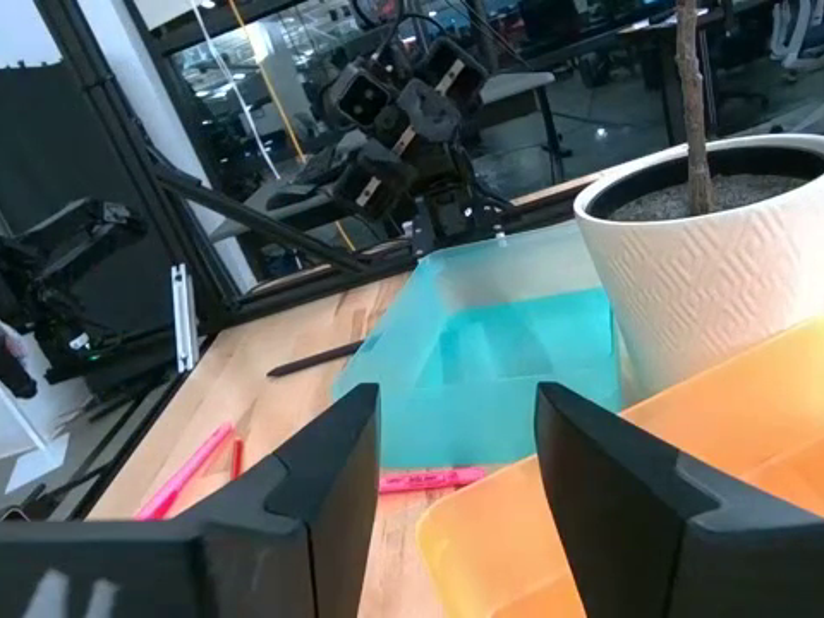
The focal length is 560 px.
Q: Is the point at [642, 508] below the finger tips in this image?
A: Yes
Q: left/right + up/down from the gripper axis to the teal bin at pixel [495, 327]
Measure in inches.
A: Right by 2.7 in / down by 5.8 in
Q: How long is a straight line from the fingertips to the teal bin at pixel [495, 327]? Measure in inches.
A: Around 16.8 in
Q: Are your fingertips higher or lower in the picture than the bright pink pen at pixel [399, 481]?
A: Higher
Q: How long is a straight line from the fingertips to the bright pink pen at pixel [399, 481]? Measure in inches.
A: Around 11.0 in
